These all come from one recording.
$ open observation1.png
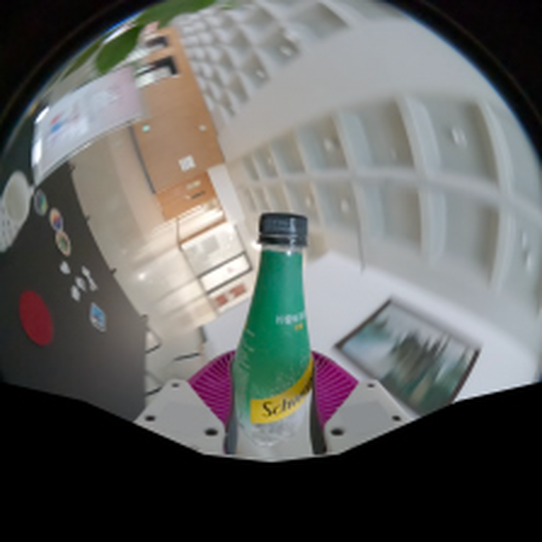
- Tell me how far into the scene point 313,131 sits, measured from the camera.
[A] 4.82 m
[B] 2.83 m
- [B]
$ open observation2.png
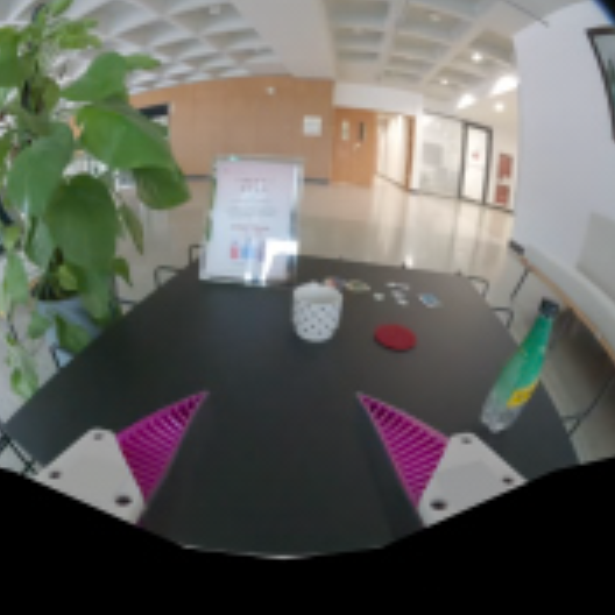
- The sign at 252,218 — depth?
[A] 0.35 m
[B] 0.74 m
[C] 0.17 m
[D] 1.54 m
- [B]
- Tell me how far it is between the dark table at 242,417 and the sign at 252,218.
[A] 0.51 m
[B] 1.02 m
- [A]
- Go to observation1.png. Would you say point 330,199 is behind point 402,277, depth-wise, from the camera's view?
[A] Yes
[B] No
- [A]
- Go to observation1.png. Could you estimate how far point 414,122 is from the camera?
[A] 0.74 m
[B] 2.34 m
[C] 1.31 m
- [C]
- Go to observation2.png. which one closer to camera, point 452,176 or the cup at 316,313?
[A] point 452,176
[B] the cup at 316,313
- [B]
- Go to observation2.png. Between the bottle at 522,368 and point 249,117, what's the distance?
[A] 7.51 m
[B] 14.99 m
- [A]
